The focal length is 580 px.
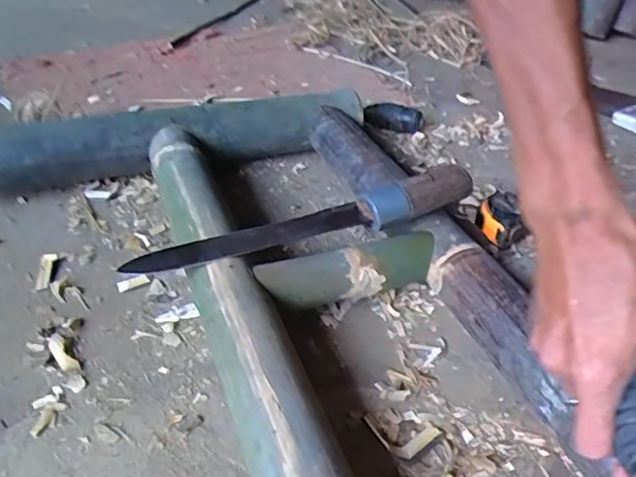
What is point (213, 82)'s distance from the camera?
943 millimetres

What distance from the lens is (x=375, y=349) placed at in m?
0.486

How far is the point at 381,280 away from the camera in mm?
499

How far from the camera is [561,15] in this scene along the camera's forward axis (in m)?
0.277

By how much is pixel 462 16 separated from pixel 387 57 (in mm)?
173

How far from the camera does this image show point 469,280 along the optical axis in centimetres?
46.9

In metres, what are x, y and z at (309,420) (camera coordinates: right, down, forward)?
(-0.005, 0.111, 0.354)

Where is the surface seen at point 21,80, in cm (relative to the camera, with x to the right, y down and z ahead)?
(-50.4, -26.8, 98.8)

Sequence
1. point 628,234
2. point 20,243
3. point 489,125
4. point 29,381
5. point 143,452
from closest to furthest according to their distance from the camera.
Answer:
point 628,234 → point 143,452 → point 29,381 → point 20,243 → point 489,125

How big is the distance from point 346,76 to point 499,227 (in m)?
0.461

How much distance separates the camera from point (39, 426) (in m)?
0.418

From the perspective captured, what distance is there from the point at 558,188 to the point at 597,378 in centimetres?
9.0

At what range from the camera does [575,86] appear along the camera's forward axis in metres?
0.277

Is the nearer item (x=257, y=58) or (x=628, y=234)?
(x=628, y=234)

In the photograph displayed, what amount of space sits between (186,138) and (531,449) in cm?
46.6

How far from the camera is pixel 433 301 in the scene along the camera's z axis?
534mm

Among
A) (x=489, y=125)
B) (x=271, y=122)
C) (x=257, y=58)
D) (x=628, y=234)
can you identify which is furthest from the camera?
(x=257, y=58)

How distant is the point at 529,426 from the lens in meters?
0.427

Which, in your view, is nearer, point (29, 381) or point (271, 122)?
point (29, 381)

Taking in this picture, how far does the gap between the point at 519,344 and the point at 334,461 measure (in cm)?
16.7

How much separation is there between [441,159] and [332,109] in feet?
0.519

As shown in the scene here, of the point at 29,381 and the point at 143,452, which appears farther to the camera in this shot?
the point at 29,381

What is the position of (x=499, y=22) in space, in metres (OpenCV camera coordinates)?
(0.092, -0.109, 0.292)
